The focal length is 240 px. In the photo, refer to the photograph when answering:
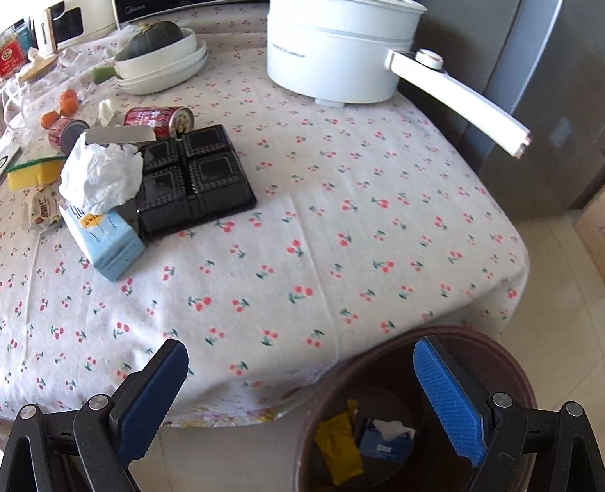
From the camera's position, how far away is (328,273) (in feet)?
0.724

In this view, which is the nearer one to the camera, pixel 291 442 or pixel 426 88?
pixel 426 88

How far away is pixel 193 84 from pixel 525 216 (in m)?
0.898

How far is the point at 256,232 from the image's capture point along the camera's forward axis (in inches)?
9.27

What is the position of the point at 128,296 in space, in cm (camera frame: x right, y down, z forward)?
(-14.5, 4.1, 19.5)

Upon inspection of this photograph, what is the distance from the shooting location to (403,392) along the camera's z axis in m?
0.389

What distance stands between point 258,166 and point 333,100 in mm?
167

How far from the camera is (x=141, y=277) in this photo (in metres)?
0.205

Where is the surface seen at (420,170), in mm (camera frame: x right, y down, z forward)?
(142, -92, 304)

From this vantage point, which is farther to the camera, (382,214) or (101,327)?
(382,214)

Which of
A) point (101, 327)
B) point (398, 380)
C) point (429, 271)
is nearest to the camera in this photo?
point (101, 327)

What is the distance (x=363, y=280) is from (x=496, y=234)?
0.607 ft

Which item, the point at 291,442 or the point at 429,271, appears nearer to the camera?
the point at 429,271

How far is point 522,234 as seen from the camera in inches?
24.46

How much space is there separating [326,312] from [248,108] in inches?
11.44

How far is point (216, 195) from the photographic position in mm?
229

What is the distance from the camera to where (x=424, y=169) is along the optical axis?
0.306 meters

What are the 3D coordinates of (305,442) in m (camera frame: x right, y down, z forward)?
(0.002, 0.153, 0.176)

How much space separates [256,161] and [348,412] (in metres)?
0.405

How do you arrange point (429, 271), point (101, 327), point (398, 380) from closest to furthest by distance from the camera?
point (101, 327) → point (429, 271) → point (398, 380)

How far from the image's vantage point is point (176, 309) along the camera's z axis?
192 millimetres

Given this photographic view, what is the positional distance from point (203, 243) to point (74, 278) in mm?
139

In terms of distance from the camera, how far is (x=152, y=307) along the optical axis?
19.1 centimetres
